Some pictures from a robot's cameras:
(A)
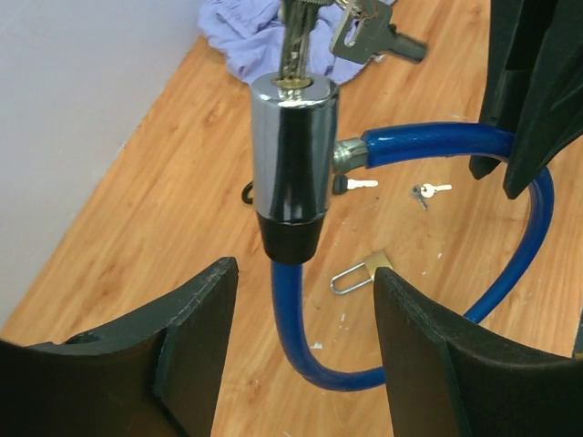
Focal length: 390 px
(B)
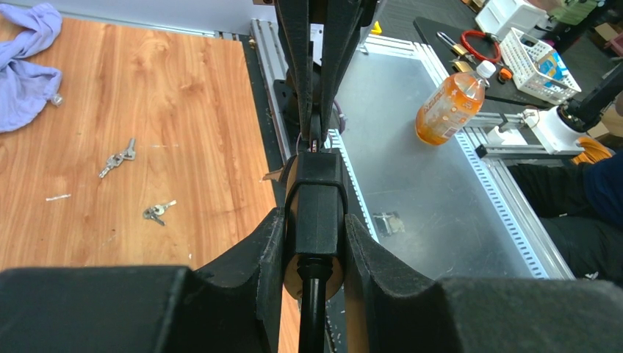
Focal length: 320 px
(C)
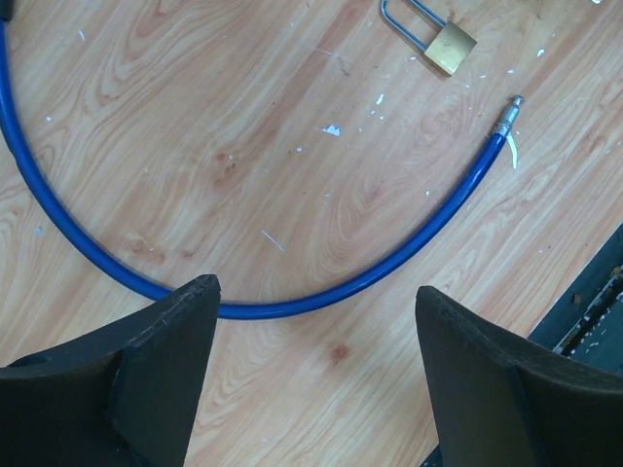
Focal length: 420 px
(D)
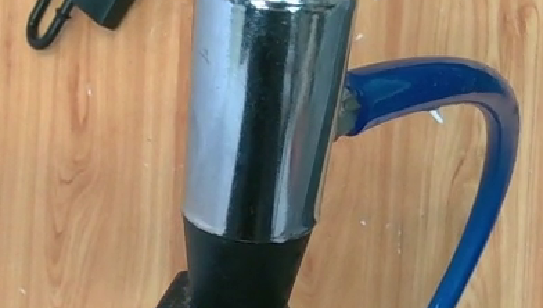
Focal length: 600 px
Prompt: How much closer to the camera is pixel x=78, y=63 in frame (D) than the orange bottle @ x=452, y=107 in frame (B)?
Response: 191 mm

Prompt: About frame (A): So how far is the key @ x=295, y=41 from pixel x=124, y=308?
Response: Approx. 532 mm

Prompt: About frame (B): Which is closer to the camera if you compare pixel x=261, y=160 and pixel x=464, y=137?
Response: Pixel x=261, y=160

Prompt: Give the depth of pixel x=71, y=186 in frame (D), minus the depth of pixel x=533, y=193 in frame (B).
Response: -525 mm

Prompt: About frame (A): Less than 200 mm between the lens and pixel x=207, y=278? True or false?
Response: True

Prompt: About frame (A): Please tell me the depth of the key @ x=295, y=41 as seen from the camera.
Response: Approx. 101 mm

